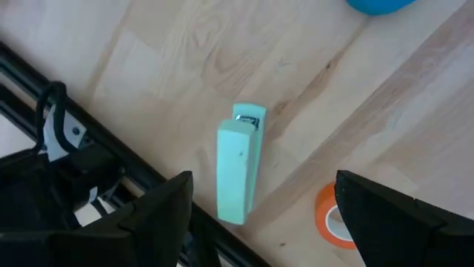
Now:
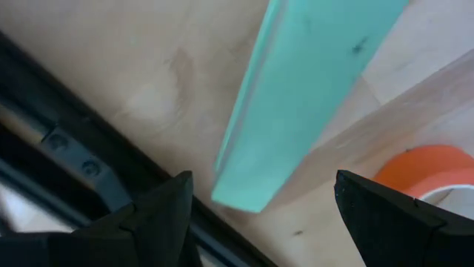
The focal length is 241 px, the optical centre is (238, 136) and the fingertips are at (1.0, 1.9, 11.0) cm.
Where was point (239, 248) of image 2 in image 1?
[246, 254]
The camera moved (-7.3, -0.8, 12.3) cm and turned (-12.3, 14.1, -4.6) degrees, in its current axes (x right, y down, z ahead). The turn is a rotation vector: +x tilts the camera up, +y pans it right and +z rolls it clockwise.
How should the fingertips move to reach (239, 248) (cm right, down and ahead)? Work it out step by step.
Same point in image 1: (246, 254)
Lens distortion: small
Without the rotation = (246, 254) rotated by (12.3, -14.1, 4.6) degrees = (180, 195)
Parallax in x = 180 − 239 = -59 px
Pixels from centre = 180 − 238 = -58 px
Depth = (focal length × move right − pixels from centre × move ahead) ÷ parallax = (241 × (-7.3) − (-58) × 12.3) ÷ (-59) = (-1759.3 − (-713.4)) ÷ (-59) = -1045.9 ÷ (-59) = 17.7 cm
Right of the camera = (x − centre x) × depth ÷ focal length = (239 − 238) × 17.7 ÷ 241 = 0.1 cm
Down from the camera = (y − centre y) × depth ÷ focal length = (248 − 136) × 17.7 ÷ 241 = 8.2 cm
From the fingertips = (right, down, depth) − fingertips = (0.1, 8.2, 17.7) − (1.0, 1.9, 11.0) = (-0.9, 6.3, 6.7) cm
Between the fingers? no
